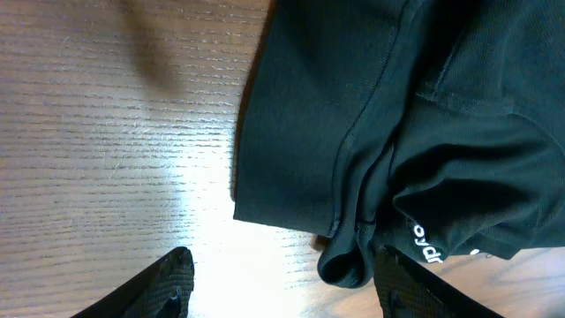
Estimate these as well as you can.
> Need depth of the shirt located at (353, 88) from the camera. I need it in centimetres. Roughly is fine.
approx. 14 centimetres
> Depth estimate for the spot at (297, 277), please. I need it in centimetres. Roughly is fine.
approx. 21 centimetres
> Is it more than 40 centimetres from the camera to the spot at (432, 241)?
no
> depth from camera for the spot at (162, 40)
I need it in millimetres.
approx. 120 millimetres
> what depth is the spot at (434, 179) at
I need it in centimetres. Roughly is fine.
approx. 17 centimetres
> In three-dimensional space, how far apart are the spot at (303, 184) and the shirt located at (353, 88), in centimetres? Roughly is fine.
approx. 6 centimetres
